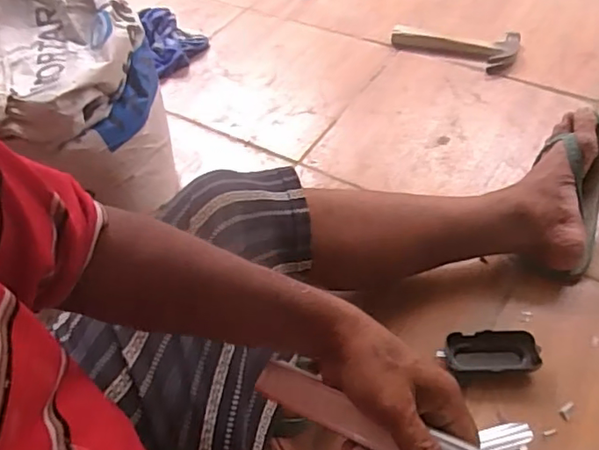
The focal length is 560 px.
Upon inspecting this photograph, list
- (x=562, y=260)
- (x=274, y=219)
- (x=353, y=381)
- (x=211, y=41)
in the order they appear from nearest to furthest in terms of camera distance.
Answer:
(x=353, y=381)
(x=274, y=219)
(x=562, y=260)
(x=211, y=41)

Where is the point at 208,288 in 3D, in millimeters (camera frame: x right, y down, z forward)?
(-71, 50, 440)

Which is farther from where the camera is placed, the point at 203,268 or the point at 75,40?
the point at 75,40

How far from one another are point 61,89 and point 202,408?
0.40m

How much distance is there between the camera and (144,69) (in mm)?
755

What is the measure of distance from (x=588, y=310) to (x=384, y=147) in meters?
0.41

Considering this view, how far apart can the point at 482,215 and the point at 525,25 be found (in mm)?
632

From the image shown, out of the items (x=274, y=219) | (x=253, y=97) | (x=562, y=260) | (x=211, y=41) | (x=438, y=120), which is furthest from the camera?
(x=211, y=41)

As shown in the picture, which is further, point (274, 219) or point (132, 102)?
point (132, 102)

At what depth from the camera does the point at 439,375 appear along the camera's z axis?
0.41m

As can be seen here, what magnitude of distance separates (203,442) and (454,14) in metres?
1.04

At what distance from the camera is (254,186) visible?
2.185ft

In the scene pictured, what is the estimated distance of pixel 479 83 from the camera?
106.5 cm

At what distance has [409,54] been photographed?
1142mm

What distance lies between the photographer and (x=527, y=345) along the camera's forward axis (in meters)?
0.70

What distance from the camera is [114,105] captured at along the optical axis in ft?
2.38

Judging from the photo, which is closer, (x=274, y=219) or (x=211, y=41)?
(x=274, y=219)

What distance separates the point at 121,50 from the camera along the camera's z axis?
2.343 ft

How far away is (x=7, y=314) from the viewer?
1.032 ft

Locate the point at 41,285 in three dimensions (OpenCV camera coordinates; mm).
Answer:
(-181, 42, 393)

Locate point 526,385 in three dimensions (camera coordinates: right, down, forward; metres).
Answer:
(0.273, 0.193, 0.674)

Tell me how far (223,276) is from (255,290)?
0.03 meters

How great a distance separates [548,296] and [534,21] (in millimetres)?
698
